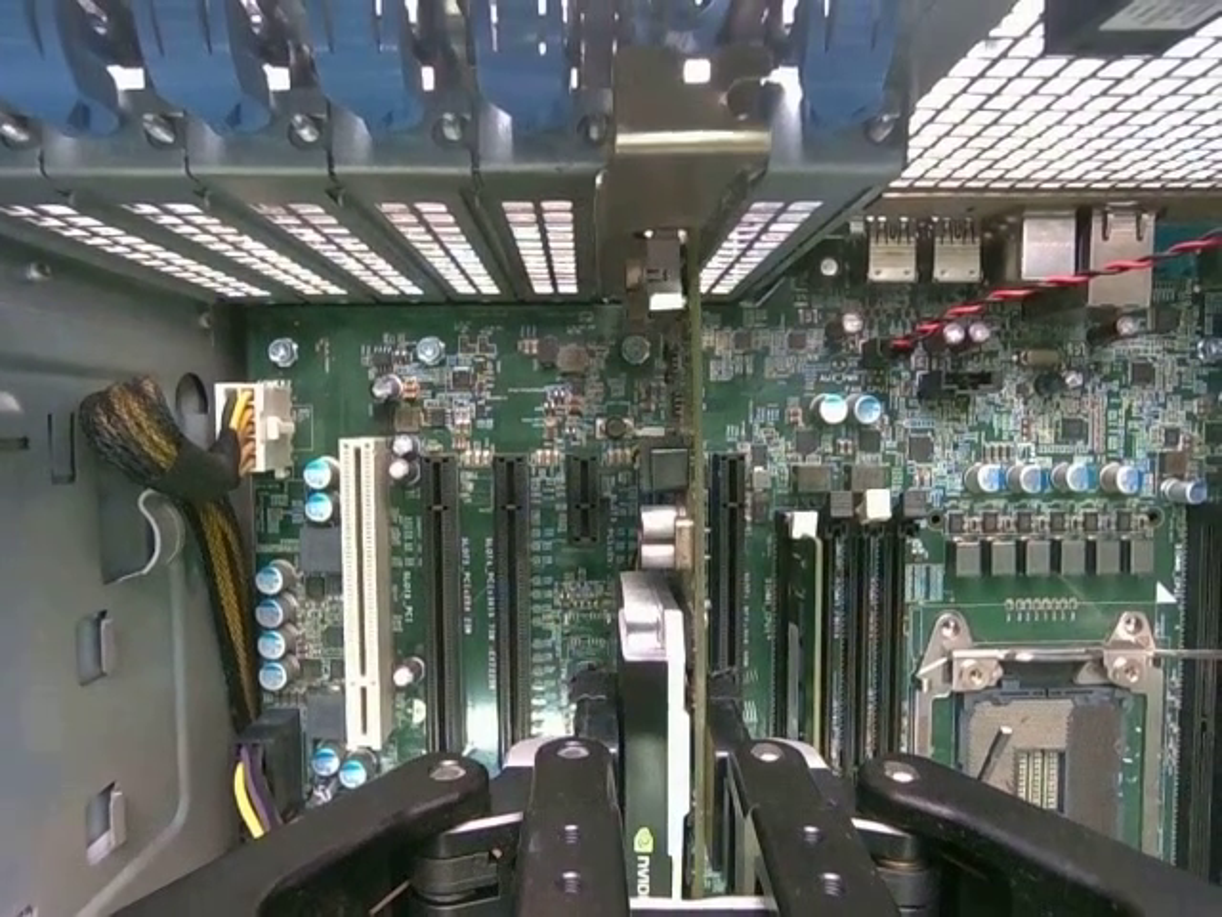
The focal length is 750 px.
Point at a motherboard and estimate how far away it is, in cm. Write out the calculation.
Position in the image: (948, 526)
Endpoints: (255, 498), (1183, 556)
Size in the image = √((1183 − 255)² + (556 − 498)²) = 930 px
Actual size ≈ 27.6 cm
Distance from the camera = focal length × actual size ÷ size in the image = 750 × 27.6 ÷ 930 = 22.3 cm
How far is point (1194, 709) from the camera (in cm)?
22.6
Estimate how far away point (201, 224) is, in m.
0.128
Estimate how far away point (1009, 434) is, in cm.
22.1
